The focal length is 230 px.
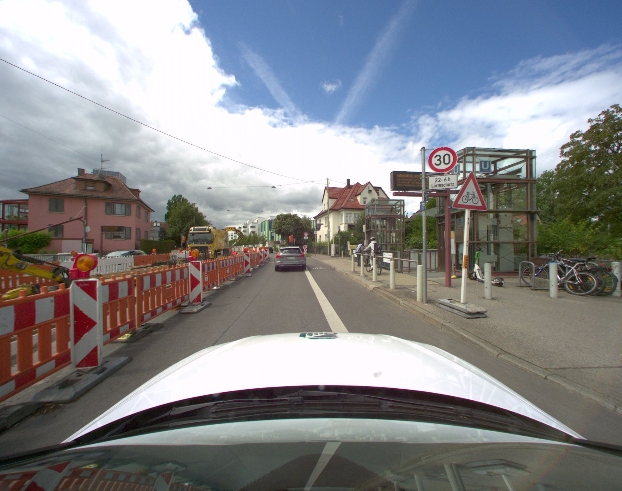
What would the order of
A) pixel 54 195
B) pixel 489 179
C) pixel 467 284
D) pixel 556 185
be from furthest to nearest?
pixel 556 185, pixel 54 195, pixel 489 179, pixel 467 284

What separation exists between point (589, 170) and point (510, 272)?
28.2 meters

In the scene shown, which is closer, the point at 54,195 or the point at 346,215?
the point at 54,195

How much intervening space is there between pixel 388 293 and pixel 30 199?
1486 inches

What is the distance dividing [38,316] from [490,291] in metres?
7.99

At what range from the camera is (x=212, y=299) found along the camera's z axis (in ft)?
21.7

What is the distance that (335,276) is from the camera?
10.7m

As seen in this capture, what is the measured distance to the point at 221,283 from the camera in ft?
28.3

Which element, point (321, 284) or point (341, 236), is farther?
point (341, 236)

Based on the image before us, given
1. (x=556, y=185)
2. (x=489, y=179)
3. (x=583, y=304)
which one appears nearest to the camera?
(x=583, y=304)

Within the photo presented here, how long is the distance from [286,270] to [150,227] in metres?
37.7

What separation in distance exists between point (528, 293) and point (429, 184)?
13.4 ft

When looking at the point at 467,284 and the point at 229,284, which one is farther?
the point at 229,284

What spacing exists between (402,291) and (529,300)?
281cm

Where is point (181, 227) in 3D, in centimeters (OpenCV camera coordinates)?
(-2571, -307, 4462)

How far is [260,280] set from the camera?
1005 centimetres

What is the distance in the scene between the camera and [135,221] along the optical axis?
97.0 ft

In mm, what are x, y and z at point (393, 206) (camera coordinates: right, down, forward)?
(7290, -3502, 21829)

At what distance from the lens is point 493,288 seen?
6701 millimetres

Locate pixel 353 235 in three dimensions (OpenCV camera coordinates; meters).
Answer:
(5.21, -1.18, 31.64)

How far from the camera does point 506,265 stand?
9275 millimetres

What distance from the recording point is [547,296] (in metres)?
5.84

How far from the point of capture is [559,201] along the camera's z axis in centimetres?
2785
